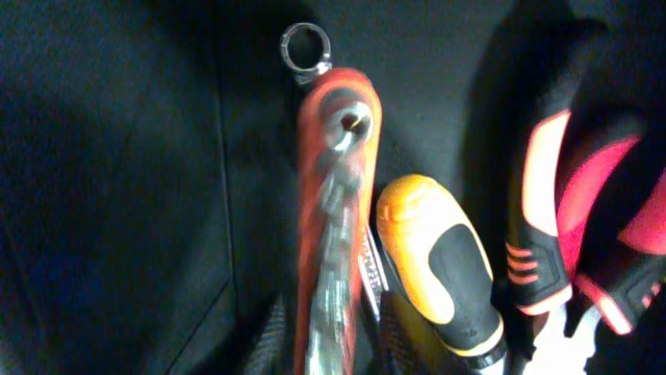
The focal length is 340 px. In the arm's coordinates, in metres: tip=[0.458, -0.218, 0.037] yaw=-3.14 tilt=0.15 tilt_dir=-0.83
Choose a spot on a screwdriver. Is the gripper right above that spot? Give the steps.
Screwdriver: pixel (437, 272)
Spot straight below the gripper: (330, 307)
Error right in the image ≈ 0.031 m
Error up in the image ≈ 0.006 m
Image right, in the arm's axes = (cos(yaw), sin(yaw)) = (cos(-3.14), sin(-3.14)) = (-1.000, -0.002)
Image up, in the arm's axes = (-sin(yaw), cos(yaw)) = (0.002, -1.000)
Move = error right * image right + error up * image up = 0.031 * (-1.000, -0.002) + 0.006 * (0.002, -1.000) = (-0.031, -0.006) m
Target = tip + move = (0.458, -0.218) + (-0.031, -0.006) = (0.427, -0.224) m
Length of the move = sqrt((-0.031)^2 + (-0.006)^2) = 0.032 m
Lined up (within 0.02 m)? 0.032 >= 0.02, so no
